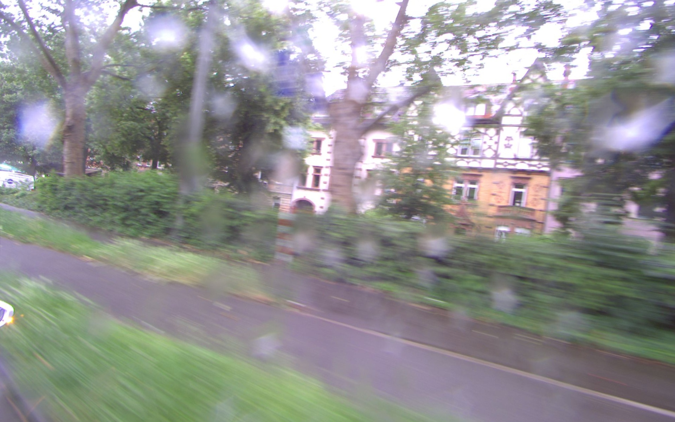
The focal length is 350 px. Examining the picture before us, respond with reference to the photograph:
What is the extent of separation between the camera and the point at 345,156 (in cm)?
762

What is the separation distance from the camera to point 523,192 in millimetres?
27640

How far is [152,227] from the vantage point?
10.7m

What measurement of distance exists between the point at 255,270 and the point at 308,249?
1304 mm

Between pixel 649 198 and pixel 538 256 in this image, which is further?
pixel 649 198

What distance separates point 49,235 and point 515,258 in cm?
965

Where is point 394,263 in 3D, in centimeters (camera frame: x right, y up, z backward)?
(105, -78, -661)

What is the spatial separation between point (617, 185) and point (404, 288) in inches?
543

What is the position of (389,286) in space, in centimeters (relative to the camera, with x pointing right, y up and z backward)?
(93, -117, -643)

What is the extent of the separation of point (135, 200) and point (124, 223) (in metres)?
1.22

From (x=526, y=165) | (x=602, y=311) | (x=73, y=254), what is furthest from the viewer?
(x=526, y=165)

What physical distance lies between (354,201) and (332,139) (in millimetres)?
1433

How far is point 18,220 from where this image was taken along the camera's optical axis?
29.3 feet

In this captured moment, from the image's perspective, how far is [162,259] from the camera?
6.12m

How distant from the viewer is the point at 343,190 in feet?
24.7

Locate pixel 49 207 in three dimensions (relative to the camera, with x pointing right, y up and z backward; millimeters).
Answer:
(-11540, 510, -13827)

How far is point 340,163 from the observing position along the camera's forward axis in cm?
760

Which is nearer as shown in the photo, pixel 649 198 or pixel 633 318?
pixel 633 318

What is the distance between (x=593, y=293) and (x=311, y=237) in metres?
5.20

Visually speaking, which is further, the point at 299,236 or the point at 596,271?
the point at 299,236

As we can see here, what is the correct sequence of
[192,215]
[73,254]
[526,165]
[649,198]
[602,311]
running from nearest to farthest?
1. [602,311]
2. [73,254]
3. [192,215]
4. [649,198]
5. [526,165]

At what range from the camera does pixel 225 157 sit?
27.0m

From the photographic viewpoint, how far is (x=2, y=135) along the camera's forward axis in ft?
110
